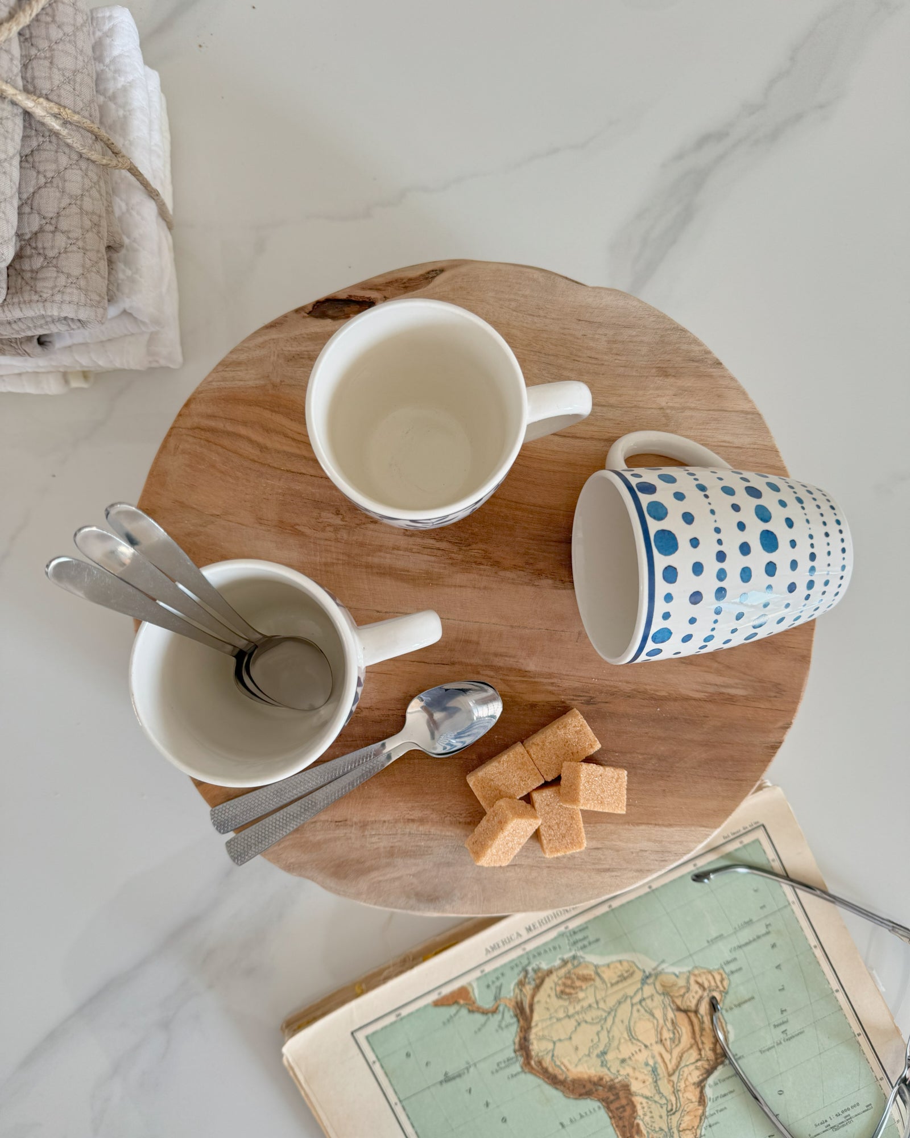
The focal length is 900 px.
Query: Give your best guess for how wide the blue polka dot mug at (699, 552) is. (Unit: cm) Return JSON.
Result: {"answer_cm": 8.1}
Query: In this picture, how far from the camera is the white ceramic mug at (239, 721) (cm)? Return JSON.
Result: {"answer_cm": 35.8}
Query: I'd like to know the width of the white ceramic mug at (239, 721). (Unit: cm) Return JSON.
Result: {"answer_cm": 8.3}
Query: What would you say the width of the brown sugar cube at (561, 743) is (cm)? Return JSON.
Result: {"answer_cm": 2.0}
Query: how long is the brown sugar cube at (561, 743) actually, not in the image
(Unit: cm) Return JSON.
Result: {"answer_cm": 2.8}
